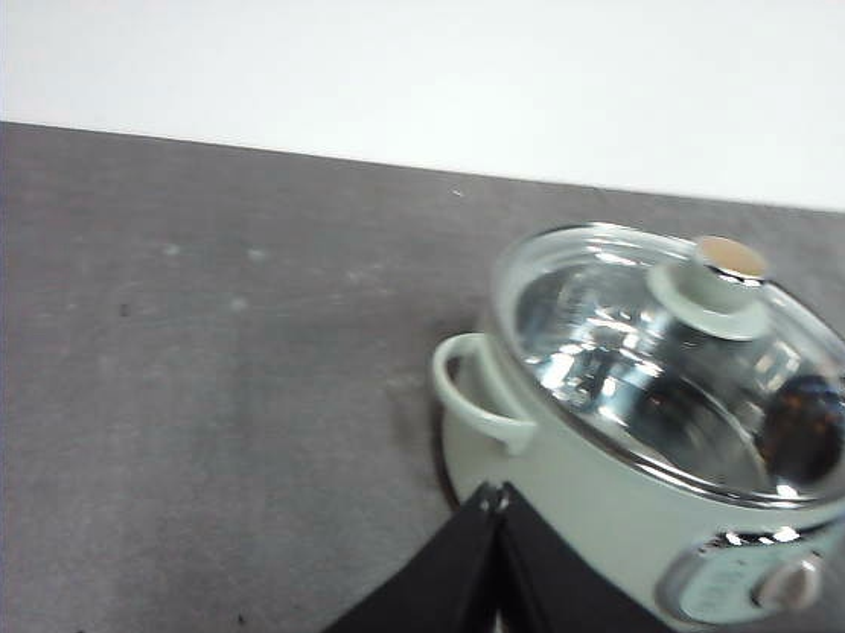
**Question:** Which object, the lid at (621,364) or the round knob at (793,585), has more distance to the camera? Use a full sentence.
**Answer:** Out of the lid at (621,364) and the round knob at (793,585), the one further from the camera is the lid.

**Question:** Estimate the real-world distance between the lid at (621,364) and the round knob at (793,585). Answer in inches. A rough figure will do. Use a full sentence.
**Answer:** The real-world distance between the lid at (621,364) and the round knob at (793,585) is approximately 8 in.

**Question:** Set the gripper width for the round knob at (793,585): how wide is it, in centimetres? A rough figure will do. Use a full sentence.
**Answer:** The round knob at (793,585) has a width of 3 cm.

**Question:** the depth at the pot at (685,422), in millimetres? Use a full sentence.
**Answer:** The depth of the pot at (685,422) is 505 mm.

